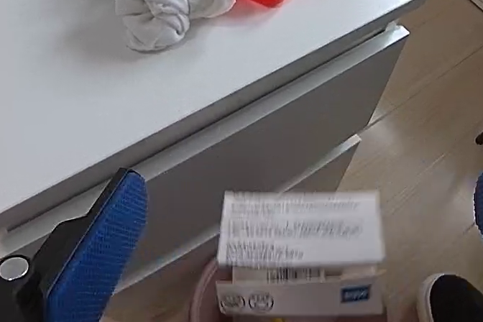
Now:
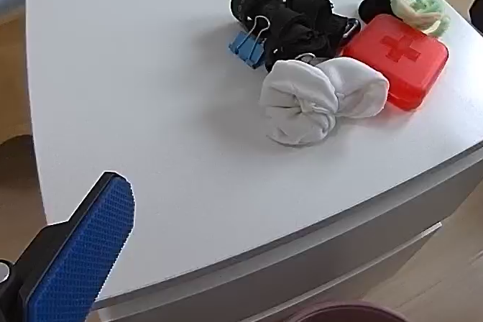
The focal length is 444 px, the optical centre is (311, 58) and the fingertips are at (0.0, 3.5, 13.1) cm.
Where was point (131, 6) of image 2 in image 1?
out of view
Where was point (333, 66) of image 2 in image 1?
out of view
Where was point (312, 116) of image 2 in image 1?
[163, 18]
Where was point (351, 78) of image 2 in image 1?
out of view
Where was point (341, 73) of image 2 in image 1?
out of view
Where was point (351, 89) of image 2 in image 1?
out of view
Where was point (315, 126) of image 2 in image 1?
[167, 27]
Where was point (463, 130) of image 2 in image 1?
[337, 21]
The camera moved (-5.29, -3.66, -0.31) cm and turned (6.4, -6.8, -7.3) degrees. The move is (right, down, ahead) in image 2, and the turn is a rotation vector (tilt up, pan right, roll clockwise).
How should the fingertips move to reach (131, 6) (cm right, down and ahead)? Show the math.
Match in image 1: out of view, so can't triangulate
Depth by eye ≈ 32.1 cm
Right of the camera ≈ -14.0 cm
Down from the camera ≈ -4.0 cm
Offset = (right, down, depth) - fingertips = (-14.0, -4.0, 32.1) - (0.0, 3.5, 13.1) = (-14.0, -7.5, 19.0) cm
Would the fingertips close on that exact spot? no
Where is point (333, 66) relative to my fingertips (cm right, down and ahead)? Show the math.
Match in image 1: out of view, so can't triangulate
Depth by eye ≈ 26.3 cm
Right of the camera = (x - centre x) · depth / focal length = (333 - 311) · 26.3 / 444 = 1.3 cm
Down from the camera = (y - centre y) · depth / focal length = (66 - 58) · 26.3 / 444 = 0.5 cm
Offset = (right, down, depth) - fingertips = (1.3, 0.5, 26.3) - (0.0, 3.5, 13.1) = (1.3, -3.0, 13.2) cm
Would the fingertips close on that exact spot? no
